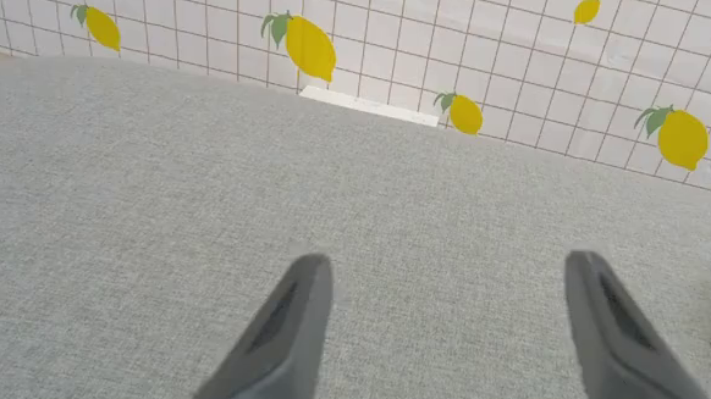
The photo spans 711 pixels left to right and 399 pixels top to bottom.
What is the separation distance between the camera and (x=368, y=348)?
0.232 metres

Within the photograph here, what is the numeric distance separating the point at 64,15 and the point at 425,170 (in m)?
0.871

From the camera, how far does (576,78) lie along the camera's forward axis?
0.860 meters

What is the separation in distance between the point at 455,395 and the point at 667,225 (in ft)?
0.671

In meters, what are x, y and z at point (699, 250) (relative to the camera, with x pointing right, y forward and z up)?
(0.195, 0.318, -0.028)

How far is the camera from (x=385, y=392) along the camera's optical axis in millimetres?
215

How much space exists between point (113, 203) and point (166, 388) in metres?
0.118

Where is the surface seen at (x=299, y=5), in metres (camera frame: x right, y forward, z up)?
(-0.079, 0.908, 0.287)

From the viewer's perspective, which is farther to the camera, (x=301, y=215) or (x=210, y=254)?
(x=301, y=215)

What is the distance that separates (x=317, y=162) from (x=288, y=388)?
0.271m

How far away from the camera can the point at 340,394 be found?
213 mm

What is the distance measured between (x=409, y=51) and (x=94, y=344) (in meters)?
0.752

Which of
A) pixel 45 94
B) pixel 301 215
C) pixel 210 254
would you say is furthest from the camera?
pixel 45 94

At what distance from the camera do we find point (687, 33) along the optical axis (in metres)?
0.789

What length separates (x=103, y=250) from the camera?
0.888 ft

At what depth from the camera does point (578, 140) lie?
907mm

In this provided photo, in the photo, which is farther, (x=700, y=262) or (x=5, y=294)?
(x=700, y=262)

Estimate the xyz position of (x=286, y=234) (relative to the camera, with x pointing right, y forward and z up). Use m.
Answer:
(-0.032, 0.288, -0.017)

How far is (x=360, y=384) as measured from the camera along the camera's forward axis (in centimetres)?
21.7

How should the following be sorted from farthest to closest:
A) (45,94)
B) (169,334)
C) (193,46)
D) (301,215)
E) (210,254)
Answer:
(193,46), (45,94), (301,215), (210,254), (169,334)

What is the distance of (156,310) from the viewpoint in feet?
0.796

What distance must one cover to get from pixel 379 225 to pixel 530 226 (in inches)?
3.31

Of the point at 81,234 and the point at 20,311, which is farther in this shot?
the point at 81,234
